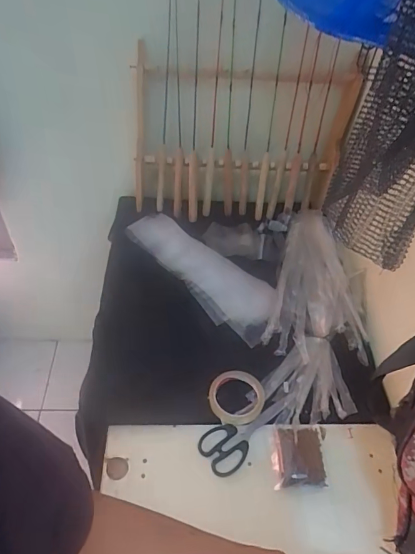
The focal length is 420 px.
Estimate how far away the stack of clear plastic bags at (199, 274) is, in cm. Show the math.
Edges: (127, 226), (267, 320)
True size: about 37.3 cm
Size in the image = sqrt((267 - 127)^2 + (320 - 226)^2) = 169 px
Depth = focal length * true size / size in the image = 420 * 37.3 / 169 = 92.7 cm
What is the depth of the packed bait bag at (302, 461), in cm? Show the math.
Edges: (300, 425), (300, 484)
True size: about 9.5 cm
Size in the image = 484 - 425 = 59 px
Depth = focal length * true size / size in the image = 420 * 9.5 / 59 = 67.6 cm
